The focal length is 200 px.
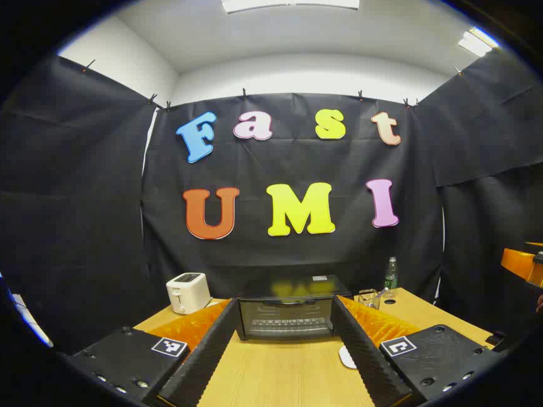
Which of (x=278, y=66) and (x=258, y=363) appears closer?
(x=258, y=363)

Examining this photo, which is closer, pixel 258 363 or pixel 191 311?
pixel 258 363

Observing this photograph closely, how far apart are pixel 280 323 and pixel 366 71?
76.21 inches

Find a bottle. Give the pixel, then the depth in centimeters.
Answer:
[390,275], 62.1 centimeters

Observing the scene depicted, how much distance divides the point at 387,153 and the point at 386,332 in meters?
1.147

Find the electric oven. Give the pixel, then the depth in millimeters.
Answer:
(289, 308), 416 millimeters

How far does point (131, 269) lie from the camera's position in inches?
29.29

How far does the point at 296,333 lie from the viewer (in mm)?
421

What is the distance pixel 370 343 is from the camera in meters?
0.062

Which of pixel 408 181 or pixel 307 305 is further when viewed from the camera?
pixel 408 181

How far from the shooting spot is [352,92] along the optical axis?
1.100 meters

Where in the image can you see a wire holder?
(368, 297)

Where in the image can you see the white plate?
[347,356]

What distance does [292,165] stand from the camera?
38.80 inches

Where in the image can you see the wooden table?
(291, 378)

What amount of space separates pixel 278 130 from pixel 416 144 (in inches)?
33.40

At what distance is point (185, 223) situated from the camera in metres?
0.941

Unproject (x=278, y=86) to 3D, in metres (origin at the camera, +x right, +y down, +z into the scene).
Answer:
(0.025, -0.913, 1.140)

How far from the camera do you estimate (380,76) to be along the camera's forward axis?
113.5cm

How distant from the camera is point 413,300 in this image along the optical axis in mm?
524

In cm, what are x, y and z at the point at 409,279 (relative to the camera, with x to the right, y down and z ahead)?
(71.6, 44.4, 78.4)

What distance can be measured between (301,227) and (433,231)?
726 millimetres
